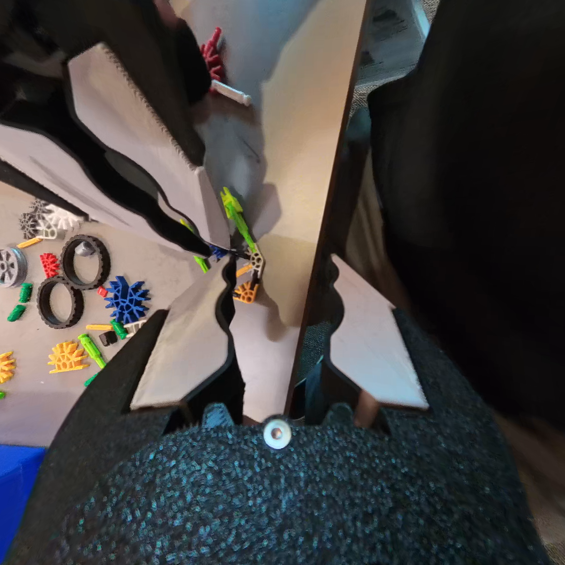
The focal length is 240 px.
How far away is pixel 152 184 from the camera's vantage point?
136 millimetres

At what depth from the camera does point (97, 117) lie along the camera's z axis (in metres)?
0.079

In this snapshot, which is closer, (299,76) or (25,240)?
(299,76)

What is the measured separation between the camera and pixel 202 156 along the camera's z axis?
98 millimetres

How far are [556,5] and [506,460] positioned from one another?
0.139m

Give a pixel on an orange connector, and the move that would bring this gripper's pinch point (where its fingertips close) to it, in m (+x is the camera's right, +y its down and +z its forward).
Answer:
(246,292), offset (-0.025, 0.022, 0.008)

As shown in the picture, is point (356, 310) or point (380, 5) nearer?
point (356, 310)

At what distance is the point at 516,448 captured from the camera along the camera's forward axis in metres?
0.192

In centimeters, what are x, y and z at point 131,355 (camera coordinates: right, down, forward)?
(-4.7, 2.3, 7.3)

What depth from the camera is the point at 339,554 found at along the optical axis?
37 millimetres

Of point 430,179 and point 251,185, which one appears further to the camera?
point 251,185

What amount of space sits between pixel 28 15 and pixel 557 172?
6.71 inches

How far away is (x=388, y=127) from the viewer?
19.7 centimetres

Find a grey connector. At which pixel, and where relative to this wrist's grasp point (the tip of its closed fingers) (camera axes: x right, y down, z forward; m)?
(256, 259), offset (-0.017, 0.001, 0.005)

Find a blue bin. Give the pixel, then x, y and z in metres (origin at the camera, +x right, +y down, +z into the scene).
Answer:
(18, 489), at (-0.202, 0.158, 0.181)

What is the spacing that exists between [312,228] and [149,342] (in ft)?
0.359

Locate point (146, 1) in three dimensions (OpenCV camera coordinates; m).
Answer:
(-0.036, -0.075, 0.064)

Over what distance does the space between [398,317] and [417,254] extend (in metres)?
0.097

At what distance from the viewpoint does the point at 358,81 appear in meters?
0.682

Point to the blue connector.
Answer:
(217, 252)

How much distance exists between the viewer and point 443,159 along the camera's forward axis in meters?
0.125
